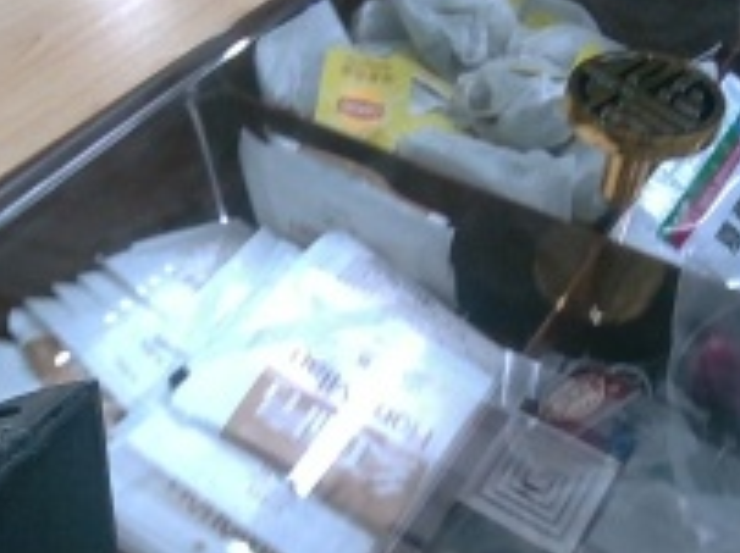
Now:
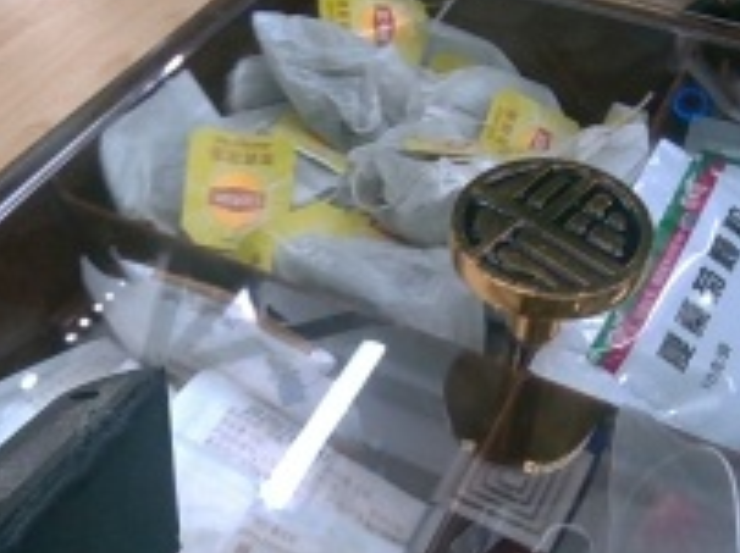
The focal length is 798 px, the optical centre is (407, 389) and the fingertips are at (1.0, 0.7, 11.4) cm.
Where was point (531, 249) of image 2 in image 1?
[630, 106]
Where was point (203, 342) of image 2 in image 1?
[338, 202]
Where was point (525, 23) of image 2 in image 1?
out of view
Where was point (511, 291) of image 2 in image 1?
[612, 133]
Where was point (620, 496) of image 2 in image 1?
[684, 332]
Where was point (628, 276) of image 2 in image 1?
[704, 132]
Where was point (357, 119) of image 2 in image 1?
[466, 50]
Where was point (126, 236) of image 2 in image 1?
[277, 118]
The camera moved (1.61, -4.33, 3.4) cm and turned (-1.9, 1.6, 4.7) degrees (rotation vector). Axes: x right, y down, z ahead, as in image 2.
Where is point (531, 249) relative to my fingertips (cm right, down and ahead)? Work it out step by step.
In image 1: (630, 106)
Lens distortion: small
Without the rotation = (630, 106) rotated by (1.9, -1.6, -4.7) degrees = (584, 61)
Disparity in y = 61 - 249 = -188 px
Pixels from centre = 61 - 389 = -328 px
Depth = (focal length * move down - pixels from centre * move ahead) / disparity = (798 * (-4.33) - (-328) * 3.4) / (-188) = (-3455.34 - (-1115.2)) / (-188) = -2340.14 / (-188) = 12.4 cm
Right of the camera = (x - centre x) * depth / focal length = (531 - 407) * 12.4 / 798 = 1.9 cm
Down from the camera = (y - centre y) * depth / focal length = (249 - 389) * 12.4 / 798 = -2.2 cm
Offset = (right, down, depth) - fingertips = (1.9, -2.2, 12.4) - (1.0, 0.7, 11.4) = (0.9, -2.9, 1.0) cm
Between the fingers? no
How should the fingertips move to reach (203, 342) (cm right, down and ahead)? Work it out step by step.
In image 1: (338, 202)
Lens distortion: small
Without the rotation = (338, 202) rotated by (1.9, -1.6, -4.7) degrees = (298, 181)
Disparity in y = 181 - 342 = -161 px
Pixels from centre = 181 - 389 = -208 px
Depth = (focal length * move down - pixels from centre * move ahead) / disparity = (798 * (-4.33) - (-208) * 3.4) / (-161) = (-3455.34 - (-707.2)) / (-161) = -2748.14 / (-161) = 17.1 cm
Right of the camera = (x - centre x) * depth / focal length = (203 - 407) * 17.1 / 798 = -4.4 cm
Down from the camera = (y - centre y) * depth / focal length = (342 - 389) * 17.1 / 798 = -1.0 cm
Offset = (right, down, depth) - fingertips = (-4.4, -1.0, 17.1) - (1.0, 0.7, 11.4) = (-5.4, -1.7, 5.7) cm
Between the fingers? no
